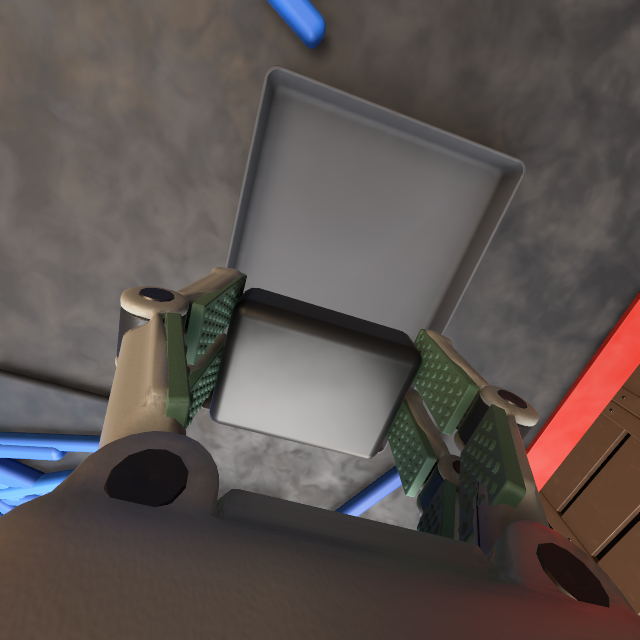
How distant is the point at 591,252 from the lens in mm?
300

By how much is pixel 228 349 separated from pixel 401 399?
74mm

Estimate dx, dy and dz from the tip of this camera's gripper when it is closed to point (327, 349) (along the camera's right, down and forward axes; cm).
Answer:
(0.3, -0.7, -1.2)

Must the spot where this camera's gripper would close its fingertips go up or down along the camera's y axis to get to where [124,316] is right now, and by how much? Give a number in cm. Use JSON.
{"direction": "up", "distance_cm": 1.9}

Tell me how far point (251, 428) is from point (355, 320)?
0.213 ft

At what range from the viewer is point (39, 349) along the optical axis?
1.115 ft

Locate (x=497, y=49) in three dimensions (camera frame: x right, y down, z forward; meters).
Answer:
(0.145, -0.221, 0.244)

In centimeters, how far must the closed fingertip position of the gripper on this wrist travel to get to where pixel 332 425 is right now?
2.8

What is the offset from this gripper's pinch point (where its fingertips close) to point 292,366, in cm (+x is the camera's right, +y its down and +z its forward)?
(-1.0, 0.0, -0.9)

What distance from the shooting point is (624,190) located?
0.920 feet

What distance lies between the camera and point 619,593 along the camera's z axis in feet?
0.131

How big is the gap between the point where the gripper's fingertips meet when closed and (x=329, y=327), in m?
0.020

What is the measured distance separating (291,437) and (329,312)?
0.057 m

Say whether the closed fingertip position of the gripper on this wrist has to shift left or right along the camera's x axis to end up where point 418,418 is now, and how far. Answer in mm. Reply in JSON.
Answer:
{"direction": "right", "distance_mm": 40}

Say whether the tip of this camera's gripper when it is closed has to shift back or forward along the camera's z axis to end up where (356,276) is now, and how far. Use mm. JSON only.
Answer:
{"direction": "forward", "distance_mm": 179}

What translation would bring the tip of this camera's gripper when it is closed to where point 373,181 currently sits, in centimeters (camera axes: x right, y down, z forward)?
(5.0, -14.6, 14.8)

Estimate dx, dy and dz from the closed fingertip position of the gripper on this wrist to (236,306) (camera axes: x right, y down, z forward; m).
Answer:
(-0.031, -0.024, -0.016)

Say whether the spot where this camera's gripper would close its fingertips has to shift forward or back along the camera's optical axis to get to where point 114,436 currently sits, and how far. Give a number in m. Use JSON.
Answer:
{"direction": "back", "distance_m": 0.083}

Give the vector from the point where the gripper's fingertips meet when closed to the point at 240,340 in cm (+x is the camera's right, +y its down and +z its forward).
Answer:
(-3.0, -1.1, -1.4)

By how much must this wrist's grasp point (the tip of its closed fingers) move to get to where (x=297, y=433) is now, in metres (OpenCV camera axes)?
(-0.009, 0.031, 0.002)
